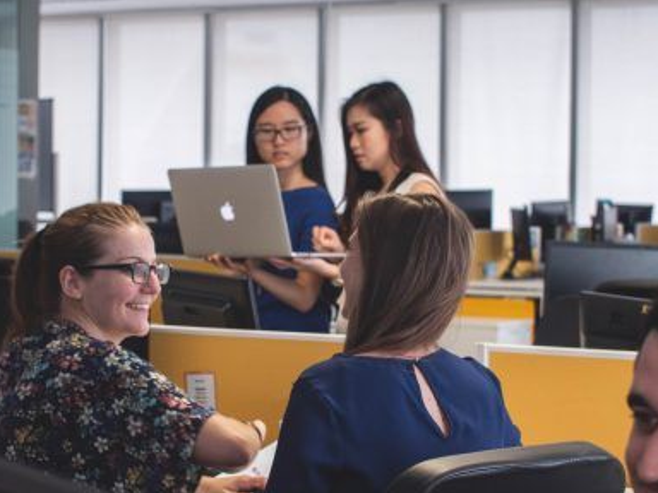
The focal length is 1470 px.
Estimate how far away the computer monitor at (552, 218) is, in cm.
977.3
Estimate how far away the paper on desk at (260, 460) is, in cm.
283.1
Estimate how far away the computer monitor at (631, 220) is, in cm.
1050.0
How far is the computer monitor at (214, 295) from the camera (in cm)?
349.2
